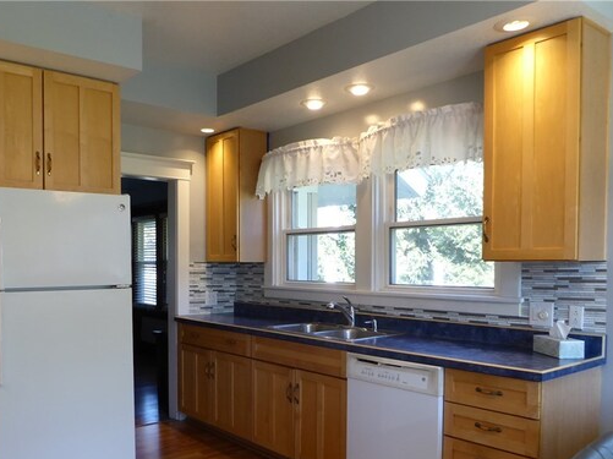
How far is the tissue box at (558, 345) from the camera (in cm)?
249.2
